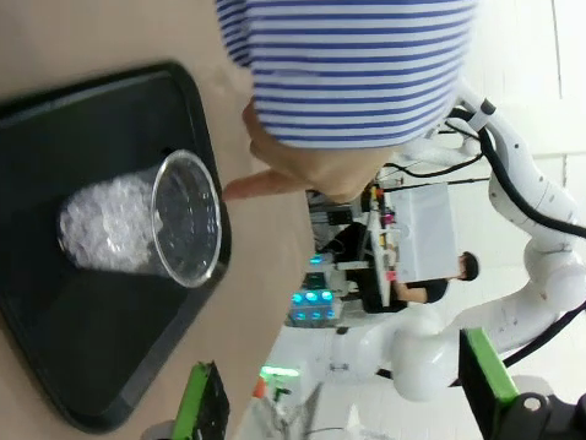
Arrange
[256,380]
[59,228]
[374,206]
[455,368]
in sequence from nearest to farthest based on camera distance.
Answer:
[59,228], [256,380], [455,368], [374,206]

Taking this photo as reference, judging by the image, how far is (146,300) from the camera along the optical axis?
1.358 ft

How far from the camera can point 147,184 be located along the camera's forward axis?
0.286m

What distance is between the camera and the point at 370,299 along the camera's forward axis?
2.919 m

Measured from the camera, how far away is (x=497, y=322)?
0.758 m

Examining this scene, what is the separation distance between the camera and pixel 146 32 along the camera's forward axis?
16.58 inches

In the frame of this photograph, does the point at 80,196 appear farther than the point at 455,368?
No

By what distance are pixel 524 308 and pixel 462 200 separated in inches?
122.47

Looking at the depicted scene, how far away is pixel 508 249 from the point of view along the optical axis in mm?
3704

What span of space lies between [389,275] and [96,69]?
2619 mm

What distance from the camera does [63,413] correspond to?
280 millimetres

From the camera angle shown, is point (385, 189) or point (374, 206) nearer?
point (374, 206)

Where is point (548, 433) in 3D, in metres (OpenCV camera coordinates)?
(0.061, 0.051, 0.085)

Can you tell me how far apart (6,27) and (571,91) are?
4.131 meters

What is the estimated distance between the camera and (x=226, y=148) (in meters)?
0.603

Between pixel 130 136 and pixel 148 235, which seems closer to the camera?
pixel 148 235

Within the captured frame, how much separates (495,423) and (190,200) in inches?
11.19

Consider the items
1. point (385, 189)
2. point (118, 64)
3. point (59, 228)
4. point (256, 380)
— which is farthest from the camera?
point (385, 189)

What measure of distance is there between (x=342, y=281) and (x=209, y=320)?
8.547 feet

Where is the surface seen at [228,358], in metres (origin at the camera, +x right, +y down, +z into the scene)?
(-0.089, 0.185, 0.571)

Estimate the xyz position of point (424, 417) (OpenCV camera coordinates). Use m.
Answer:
(0.917, 1.405, 2.826)

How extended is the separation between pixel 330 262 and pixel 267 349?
2.191 metres

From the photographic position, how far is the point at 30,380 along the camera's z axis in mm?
266
